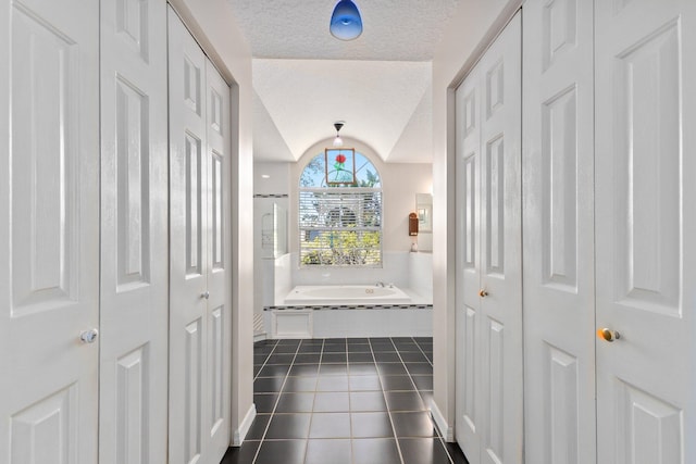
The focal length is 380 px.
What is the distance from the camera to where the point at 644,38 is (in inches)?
32.5

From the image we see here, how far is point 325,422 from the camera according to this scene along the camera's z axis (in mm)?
2352

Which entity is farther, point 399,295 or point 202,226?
point 399,295

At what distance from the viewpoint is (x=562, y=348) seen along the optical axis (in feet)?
3.66

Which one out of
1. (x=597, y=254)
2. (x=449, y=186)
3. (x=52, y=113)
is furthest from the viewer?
(x=449, y=186)

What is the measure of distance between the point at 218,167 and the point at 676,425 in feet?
6.19

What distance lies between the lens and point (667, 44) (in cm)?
78

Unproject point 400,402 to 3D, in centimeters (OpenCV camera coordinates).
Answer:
(37, 119, 262)

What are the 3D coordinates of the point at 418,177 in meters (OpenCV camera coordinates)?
(1.11, -0.86, 5.94)

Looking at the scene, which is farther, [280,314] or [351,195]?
[351,195]

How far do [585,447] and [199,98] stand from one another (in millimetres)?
1857

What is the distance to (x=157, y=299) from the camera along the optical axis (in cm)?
126

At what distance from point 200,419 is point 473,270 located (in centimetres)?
144

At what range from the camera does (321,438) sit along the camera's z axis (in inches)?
85.2

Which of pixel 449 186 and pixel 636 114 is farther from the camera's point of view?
pixel 449 186

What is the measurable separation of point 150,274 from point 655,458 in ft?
4.59

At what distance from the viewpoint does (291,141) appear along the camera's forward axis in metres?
4.89

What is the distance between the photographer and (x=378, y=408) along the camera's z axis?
2539mm

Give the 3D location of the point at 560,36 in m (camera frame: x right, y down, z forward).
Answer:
(0.64, -0.59, 1.13)

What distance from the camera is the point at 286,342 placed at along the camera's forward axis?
164 inches

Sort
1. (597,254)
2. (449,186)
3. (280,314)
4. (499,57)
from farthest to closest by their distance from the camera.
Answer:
(280,314) > (449,186) > (499,57) > (597,254)

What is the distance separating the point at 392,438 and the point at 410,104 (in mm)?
2951

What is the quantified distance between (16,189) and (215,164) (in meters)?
1.18
